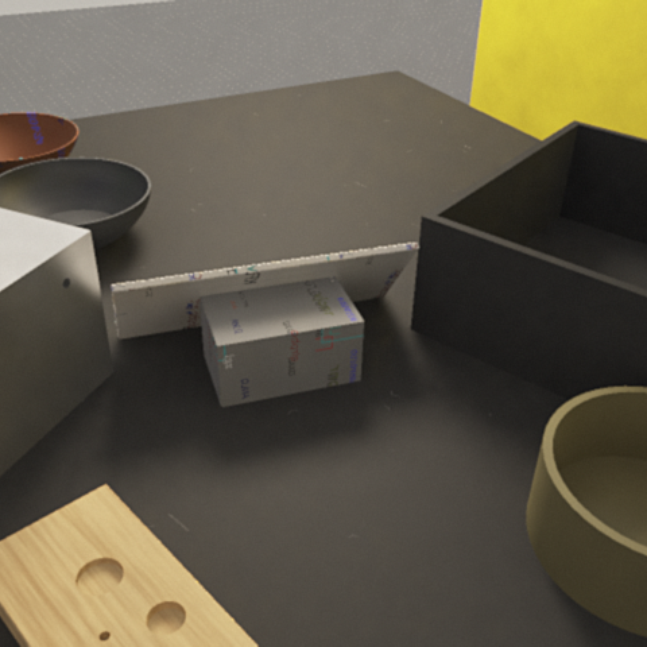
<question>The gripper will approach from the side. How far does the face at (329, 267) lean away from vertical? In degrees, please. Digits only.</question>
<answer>35</answer>
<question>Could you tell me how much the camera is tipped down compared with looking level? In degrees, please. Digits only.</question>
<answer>34</answer>
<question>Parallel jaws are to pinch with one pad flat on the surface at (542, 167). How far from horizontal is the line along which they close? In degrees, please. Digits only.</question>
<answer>0</answer>
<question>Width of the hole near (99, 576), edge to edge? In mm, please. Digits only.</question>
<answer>18</answer>
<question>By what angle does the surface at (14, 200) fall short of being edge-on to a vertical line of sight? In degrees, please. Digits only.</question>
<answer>37</answer>
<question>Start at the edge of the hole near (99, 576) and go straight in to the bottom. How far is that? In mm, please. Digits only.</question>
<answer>4</answer>
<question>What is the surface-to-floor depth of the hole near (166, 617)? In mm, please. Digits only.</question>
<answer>5</answer>
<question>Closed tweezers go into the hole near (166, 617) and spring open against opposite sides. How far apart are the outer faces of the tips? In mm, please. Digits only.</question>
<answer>15</answer>
